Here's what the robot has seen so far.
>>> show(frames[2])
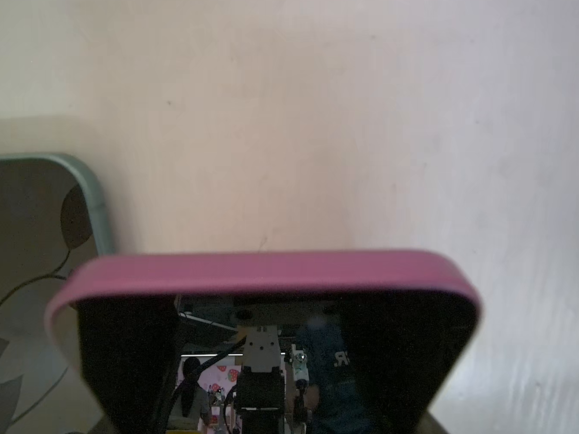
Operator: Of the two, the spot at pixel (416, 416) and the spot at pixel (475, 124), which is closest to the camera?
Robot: spot at pixel (416, 416)
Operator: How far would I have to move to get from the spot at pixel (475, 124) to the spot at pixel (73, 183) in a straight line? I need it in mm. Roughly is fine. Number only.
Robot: 125
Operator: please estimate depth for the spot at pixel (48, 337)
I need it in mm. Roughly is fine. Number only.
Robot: 93
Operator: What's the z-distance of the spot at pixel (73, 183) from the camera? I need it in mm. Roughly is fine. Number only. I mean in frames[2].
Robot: 82
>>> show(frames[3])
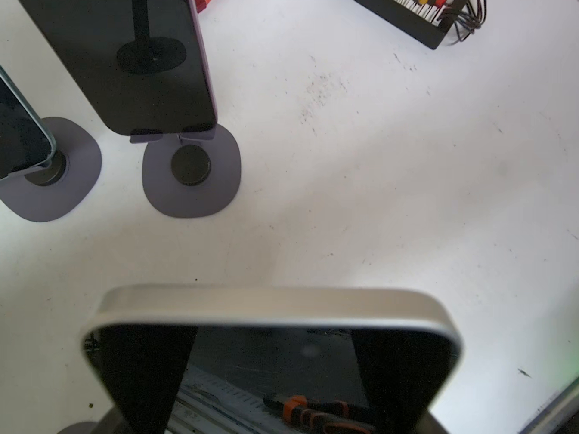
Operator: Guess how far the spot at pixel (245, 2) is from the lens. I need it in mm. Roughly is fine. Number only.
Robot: 288
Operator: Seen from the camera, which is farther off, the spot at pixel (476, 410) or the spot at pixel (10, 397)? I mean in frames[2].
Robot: spot at pixel (476, 410)
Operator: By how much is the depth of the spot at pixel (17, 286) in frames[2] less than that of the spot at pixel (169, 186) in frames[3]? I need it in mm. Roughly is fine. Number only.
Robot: 146
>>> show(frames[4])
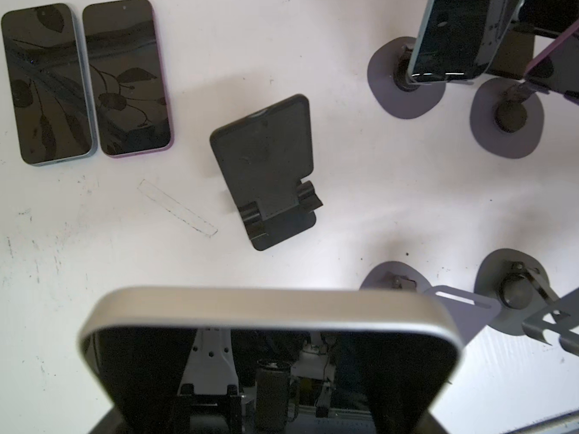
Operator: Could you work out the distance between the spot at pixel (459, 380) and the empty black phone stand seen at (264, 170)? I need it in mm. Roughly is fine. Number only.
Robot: 284
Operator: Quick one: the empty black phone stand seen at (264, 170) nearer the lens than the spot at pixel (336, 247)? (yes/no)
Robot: yes
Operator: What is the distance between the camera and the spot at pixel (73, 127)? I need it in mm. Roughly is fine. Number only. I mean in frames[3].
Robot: 240
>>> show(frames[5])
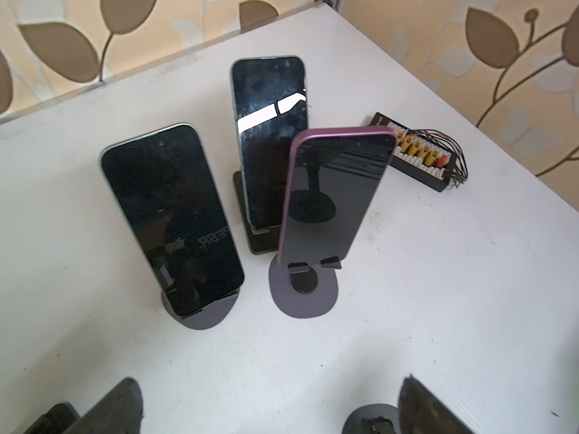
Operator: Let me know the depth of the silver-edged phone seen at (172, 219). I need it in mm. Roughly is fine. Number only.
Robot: 220
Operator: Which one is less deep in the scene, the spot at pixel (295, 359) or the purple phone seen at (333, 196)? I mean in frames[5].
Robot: purple phone seen at (333, 196)
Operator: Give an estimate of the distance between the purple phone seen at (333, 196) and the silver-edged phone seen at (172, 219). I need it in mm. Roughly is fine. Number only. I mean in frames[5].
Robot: 126
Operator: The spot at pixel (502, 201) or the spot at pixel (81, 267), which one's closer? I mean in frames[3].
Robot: spot at pixel (81, 267)
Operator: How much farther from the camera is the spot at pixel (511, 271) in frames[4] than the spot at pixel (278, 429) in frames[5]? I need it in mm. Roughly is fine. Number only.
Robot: 49
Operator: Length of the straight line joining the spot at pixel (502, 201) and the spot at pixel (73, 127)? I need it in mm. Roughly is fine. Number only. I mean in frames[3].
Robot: 374
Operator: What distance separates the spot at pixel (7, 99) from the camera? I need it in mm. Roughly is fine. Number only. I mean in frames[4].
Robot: 279
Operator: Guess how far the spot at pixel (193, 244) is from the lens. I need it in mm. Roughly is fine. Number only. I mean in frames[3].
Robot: 226
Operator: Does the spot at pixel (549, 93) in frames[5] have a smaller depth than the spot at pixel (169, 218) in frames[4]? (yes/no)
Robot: no
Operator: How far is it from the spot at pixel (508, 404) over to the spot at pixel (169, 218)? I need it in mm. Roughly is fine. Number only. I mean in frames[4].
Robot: 391
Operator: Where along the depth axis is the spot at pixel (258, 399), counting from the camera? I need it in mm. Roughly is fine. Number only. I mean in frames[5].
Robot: 277
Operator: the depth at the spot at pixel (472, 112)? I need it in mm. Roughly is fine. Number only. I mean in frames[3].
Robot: 280
